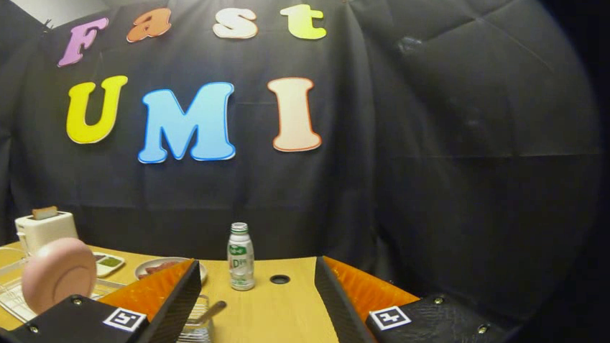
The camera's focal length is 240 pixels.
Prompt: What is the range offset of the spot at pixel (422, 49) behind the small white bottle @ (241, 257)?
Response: How much farther the spot at pixel (422, 49) is than the small white bottle @ (241, 257) from the camera: 5.4 in.

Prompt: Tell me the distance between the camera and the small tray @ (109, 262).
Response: From the look of it, the small tray @ (109, 262) is 18.1 in from the camera.

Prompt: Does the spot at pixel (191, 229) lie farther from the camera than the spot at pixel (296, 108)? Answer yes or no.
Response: no

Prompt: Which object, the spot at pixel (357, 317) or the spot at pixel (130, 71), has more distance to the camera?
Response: Comparing the spot at pixel (130, 71) and the spot at pixel (357, 317), the more distant object is the spot at pixel (130, 71).

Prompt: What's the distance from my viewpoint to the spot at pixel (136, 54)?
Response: Relative to the camera, the spot at pixel (136, 54) sits at a depth of 26.2 in.

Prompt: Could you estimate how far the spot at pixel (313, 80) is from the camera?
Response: Seen from the camera, the spot at pixel (313, 80) lies at a depth of 32.0 in.

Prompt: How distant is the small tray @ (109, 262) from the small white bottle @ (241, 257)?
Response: Going straight from the small white bottle @ (241, 257) to the small tray @ (109, 262) covers 16.9 in.

